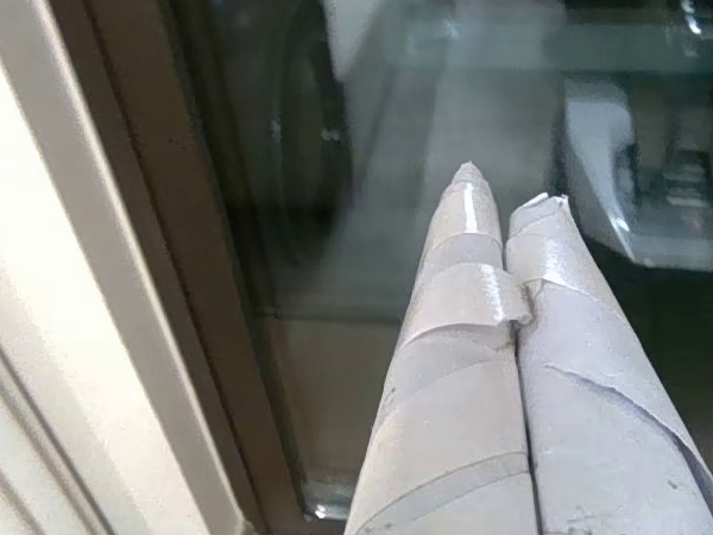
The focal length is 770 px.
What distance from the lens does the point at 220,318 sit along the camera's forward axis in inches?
39.05

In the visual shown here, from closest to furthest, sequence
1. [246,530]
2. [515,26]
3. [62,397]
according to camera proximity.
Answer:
[515,26]
[62,397]
[246,530]

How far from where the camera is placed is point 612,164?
771 mm

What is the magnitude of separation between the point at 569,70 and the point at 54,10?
0.47m

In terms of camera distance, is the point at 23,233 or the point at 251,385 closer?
the point at 23,233

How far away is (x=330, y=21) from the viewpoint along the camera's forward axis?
715mm

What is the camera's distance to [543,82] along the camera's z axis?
723 millimetres

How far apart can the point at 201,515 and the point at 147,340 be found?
34.7cm

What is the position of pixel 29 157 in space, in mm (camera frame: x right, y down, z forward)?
(-288, -96, 714)

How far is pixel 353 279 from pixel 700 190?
413 mm

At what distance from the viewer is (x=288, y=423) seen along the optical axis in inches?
45.93

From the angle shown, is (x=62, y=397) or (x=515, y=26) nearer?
(x=515, y=26)

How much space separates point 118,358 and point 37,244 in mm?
175

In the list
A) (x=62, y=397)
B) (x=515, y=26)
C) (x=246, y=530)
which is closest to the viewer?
(x=515, y=26)

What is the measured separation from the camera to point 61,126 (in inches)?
29.19

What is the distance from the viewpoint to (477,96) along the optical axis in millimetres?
746

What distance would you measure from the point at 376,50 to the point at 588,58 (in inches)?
7.81

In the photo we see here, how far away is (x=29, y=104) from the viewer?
0.69m

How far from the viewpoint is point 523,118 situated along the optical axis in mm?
753

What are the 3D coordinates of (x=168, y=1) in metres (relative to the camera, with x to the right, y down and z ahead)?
(-0.168, -0.239, 0.720)

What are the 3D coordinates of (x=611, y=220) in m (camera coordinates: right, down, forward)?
(0.281, -0.050, 0.820)

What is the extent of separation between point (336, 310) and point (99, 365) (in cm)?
28.8
